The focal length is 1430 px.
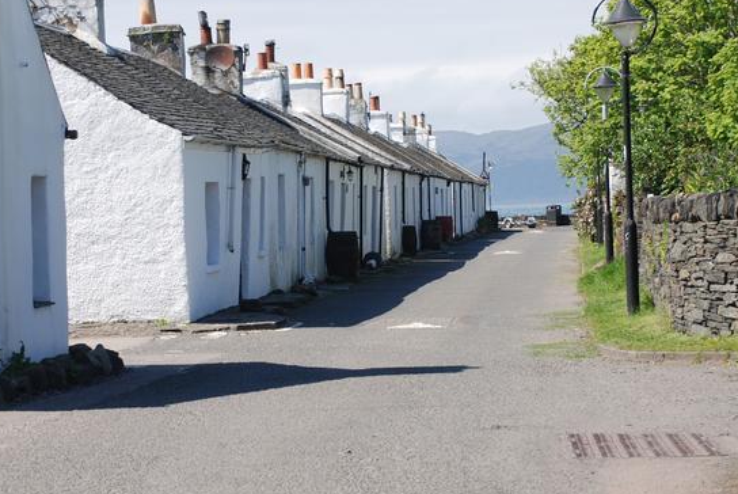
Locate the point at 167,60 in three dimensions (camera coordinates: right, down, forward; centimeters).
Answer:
(-499, -462, 3535)

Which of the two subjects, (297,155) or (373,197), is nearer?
(297,155)

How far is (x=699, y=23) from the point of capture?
31.5 metres

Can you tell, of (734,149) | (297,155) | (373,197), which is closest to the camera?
(734,149)

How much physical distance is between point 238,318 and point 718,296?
9725 mm

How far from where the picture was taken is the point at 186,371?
58.8ft

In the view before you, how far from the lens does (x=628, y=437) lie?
1194 centimetres

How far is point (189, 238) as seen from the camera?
79.9ft

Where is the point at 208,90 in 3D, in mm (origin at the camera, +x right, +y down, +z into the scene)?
(-4136, -4031, 36736)

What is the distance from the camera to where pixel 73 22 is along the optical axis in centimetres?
2951

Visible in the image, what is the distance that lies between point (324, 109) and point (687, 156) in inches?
1524

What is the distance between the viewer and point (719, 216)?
59.0ft

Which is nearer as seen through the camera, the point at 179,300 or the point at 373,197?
the point at 179,300

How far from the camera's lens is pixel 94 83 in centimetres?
2463

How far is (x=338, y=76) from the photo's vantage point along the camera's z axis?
6547 cm

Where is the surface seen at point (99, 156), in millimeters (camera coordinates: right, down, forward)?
(-4670, -1565, 24783)

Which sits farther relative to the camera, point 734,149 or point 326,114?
point 326,114

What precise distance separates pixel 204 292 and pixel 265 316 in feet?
3.81

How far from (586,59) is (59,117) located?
26.2 metres

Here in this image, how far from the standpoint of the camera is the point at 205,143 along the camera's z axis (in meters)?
25.4

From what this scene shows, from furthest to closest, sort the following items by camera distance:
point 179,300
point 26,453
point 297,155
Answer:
1. point 297,155
2. point 179,300
3. point 26,453

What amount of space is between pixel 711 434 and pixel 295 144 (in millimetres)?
21722

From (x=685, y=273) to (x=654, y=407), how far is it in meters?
5.50
